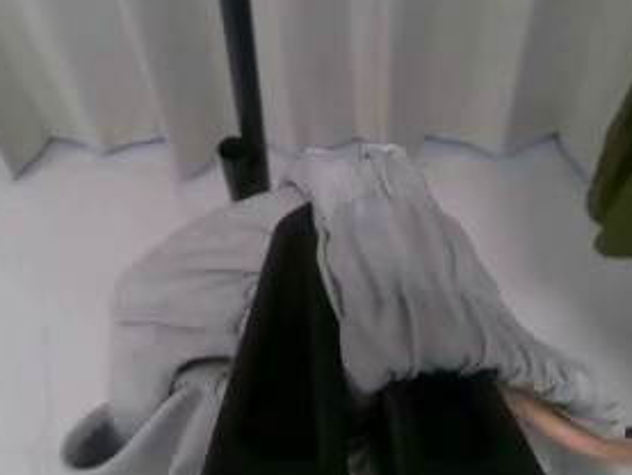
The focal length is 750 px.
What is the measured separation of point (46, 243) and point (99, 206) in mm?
127

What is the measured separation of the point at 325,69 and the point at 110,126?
463 mm

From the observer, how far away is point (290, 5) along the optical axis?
1.226 meters

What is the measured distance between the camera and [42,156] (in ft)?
5.133

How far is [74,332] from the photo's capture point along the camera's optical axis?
52.19 inches

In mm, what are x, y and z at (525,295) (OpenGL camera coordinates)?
(370, -105, -1333)

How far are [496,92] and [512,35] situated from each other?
0.141m

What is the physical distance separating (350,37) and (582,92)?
17.41 inches

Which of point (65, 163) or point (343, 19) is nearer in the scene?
point (343, 19)

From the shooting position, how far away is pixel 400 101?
1.368 meters

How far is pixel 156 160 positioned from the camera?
5.070ft

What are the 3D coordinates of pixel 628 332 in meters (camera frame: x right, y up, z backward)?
(0.532, -0.163, -1.288)

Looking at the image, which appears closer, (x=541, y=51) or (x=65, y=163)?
(x=541, y=51)

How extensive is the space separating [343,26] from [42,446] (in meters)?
0.883

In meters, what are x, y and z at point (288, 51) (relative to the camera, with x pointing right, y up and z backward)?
(-0.050, 0.326, -1.303)

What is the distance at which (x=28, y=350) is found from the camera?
1.308 meters

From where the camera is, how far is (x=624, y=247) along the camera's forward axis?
2.733 ft

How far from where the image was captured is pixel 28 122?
59.13 inches

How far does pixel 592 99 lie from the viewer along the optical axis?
4.522 feet
